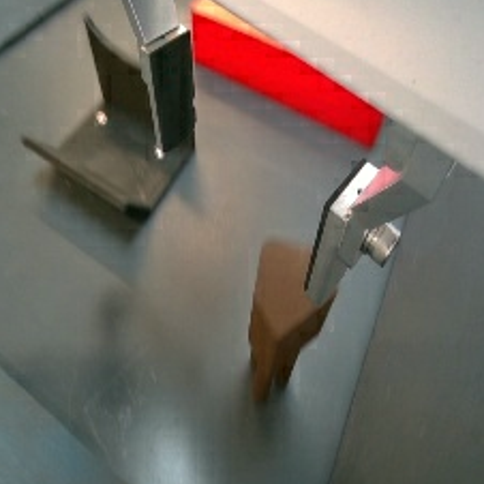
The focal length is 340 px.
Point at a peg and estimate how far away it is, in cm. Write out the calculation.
Pixel: (281, 80)
Endpoints: (193, 25), (377, 130)
Apparent size = √((377 - 193)² + (130 - 25)²) = 212 px
Actual size ≈ 22.5 cm
Distance = focal length · actual size / apparent size = 340 · 22.5 / 212 = 36.1 cm
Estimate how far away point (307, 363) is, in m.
0.254
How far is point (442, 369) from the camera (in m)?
0.202
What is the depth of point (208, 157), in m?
0.345
